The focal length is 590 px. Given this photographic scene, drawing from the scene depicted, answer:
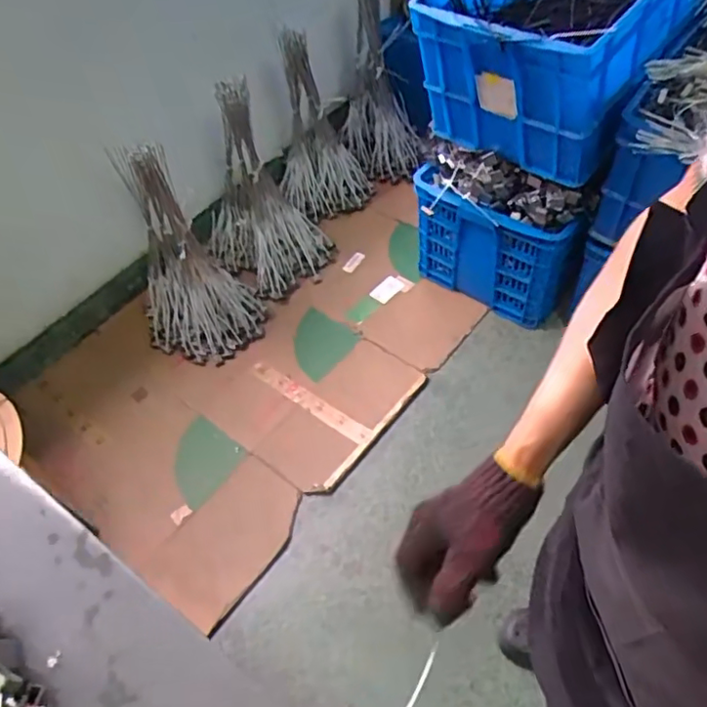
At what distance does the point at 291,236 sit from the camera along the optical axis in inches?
72.89

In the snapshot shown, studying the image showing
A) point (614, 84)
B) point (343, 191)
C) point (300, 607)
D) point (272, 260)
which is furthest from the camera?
point (343, 191)

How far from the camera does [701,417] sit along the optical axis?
10.25 inches

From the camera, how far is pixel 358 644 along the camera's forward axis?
1.20 metres

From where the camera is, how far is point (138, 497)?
145.3cm

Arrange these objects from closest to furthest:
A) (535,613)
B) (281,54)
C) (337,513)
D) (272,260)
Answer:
(535,613), (337,513), (281,54), (272,260)

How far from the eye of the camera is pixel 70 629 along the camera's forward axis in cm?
54.8

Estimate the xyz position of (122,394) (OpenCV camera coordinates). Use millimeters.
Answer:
(-650, 114, 1670)

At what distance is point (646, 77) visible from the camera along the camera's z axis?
113.7 cm

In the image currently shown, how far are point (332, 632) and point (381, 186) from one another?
144.4cm

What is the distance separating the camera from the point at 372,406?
1566 millimetres

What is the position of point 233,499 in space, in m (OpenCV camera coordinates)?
(-0.293, 0.358, 1.455)

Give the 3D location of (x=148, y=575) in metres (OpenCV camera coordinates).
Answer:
(-0.455, 0.494, 1.320)

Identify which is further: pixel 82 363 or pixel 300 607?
pixel 82 363

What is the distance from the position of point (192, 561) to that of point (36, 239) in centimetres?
97.2

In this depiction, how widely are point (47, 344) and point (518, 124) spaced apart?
138.6 centimetres

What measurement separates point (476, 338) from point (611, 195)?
538mm

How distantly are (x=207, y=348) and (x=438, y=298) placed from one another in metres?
0.69

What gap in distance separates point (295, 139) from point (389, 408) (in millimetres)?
941

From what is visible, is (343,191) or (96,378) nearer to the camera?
(96,378)

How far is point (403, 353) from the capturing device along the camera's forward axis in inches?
64.80

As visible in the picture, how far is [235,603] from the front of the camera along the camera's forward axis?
1.27 meters

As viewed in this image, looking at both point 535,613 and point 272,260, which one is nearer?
point 535,613
